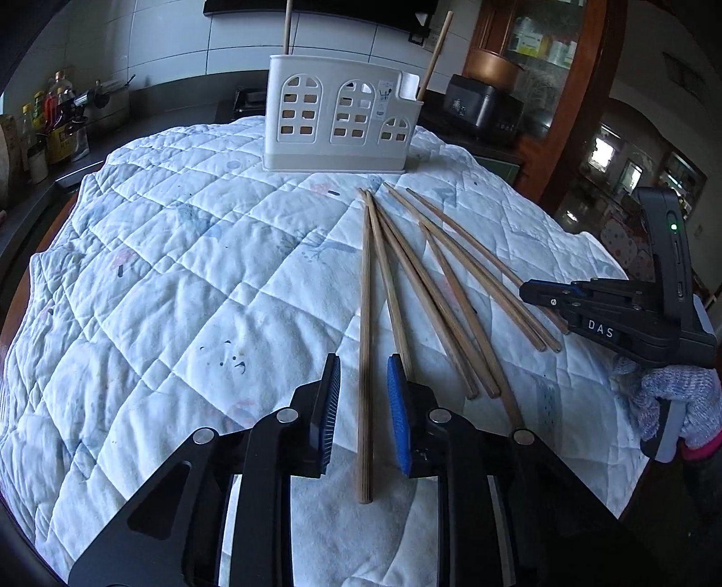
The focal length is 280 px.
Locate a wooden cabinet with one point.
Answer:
(541,67)

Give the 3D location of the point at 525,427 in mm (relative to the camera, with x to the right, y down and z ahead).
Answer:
(99, 83, 135)

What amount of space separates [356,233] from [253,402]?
0.164m

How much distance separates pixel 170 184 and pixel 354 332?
286 mm

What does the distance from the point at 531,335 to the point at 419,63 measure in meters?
1.351

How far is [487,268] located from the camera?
24.5 centimetres

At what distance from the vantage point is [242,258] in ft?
0.628

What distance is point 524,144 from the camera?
3.049 ft

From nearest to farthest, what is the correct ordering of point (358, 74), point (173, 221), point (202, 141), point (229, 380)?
1. point (229, 380)
2. point (173, 221)
3. point (358, 74)
4. point (202, 141)

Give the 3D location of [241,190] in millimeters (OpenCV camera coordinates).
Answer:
(-130, -108, 260)

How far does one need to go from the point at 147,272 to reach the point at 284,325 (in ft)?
0.400

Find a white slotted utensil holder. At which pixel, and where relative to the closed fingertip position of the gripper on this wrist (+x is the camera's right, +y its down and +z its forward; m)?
[338, 122], offset (-0.030, -0.231, 0.148)

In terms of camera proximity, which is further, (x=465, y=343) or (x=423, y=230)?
(x=423, y=230)

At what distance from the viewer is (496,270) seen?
0.246 m

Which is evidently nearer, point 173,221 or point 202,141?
point 173,221

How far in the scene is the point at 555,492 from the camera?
0.045 meters

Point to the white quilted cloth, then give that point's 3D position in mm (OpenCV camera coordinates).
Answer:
(180, 271), at (-135, -15, 172)

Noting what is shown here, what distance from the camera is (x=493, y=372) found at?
16.0 centimetres

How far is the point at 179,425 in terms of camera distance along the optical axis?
10.4 cm

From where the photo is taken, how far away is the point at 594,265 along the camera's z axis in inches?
12.09
